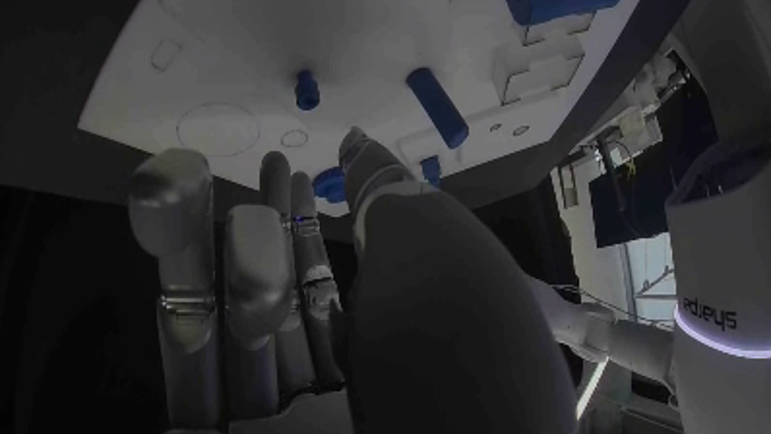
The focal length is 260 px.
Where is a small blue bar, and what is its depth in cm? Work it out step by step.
Location: (436, 103)
Opposite edges: (415, 72), (461, 141)
Span in pixels = √((461 - 415)² + (141 - 72)²) = 83 px
Physical span ≈ 4.8 cm
Depth = focal length × physical span / span in pixels = 260 × 4.8 / 83 = 15.0 cm
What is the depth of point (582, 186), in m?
3.352
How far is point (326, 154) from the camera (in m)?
0.265
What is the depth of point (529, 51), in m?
0.150
